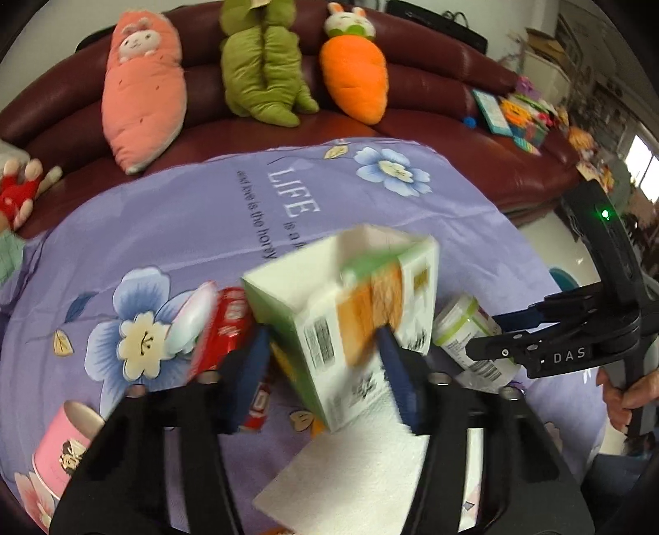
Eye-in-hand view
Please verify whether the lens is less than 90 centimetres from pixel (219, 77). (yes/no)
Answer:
yes
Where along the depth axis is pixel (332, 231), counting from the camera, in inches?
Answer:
11.2 inches
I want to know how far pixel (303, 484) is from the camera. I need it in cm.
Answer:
10.4 centimetres
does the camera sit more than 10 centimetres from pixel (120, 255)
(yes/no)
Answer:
yes
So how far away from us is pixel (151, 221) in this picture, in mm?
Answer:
266 millimetres
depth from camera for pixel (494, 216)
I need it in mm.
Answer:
346 millimetres
